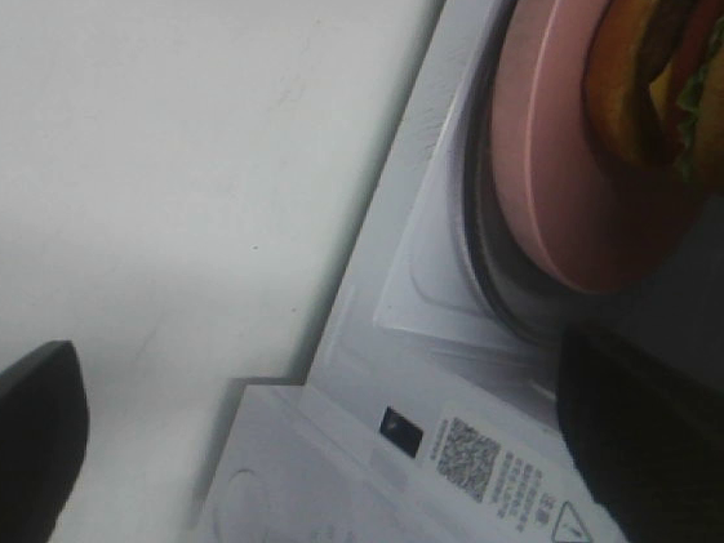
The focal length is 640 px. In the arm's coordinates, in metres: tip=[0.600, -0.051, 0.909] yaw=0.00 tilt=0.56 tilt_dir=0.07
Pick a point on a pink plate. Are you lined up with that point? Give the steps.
Pink plate: pixel (596, 221)
Spot straight below the gripper: (83, 176)
Offset right in the image ≈ 0.242 m
Offset up in the image ≈ -0.044 m
Image right, in the arm's axes = (cos(yaw), sin(yaw)) = (cos(0.00), sin(0.00)) = (1.000, 0.000)
Image up, in the arm's axes = (-sin(yaw), cos(yaw)) = (0.000, 1.000)
Move = offset right · image right + offset up · image up = 0.242 · (1.000, 0.000) + (-0.044) · (0.000, 1.000) = (0.242, -0.044) m
Target = tip + move = (0.600, -0.051) + (0.242, -0.044) = (0.842, -0.095) m
Distance to move = √(0.242² + (-0.044)²) = 0.246 m
Lined up (within 0.02 m)? 0.246 ≥ 0.02, so no
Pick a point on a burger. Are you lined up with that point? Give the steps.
Burger: pixel (653, 81)
Spot straight below the gripper: (83, 176)
Offset right in the image ≈ 0.234 m
Offset up in the image ≈ 0.031 m
Image right, in the arm's axes = (cos(yaw), sin(yaw)) = (cos(0.00), sin(0.00)) = (1.000, 0.000)
Image up, in the arm's axes = (-sin(yaw), cos(yaw)) = (0.000, 1.000)
Move = offset right · image right + offset up · image up = 0.234 · (1.000, 0.000) + 0.031 · (0.000, 1.000) = (0.234, 0.031) m
Target = tip + move = (0.600, -0.051) + (0.234, 0.031) = (0.834, -0.020) m
Distance to move = √(0.234² + 0.031²) = 0.236 m
Lined up (within 0.02 m)? 0.236 ≥ 0.02, so no
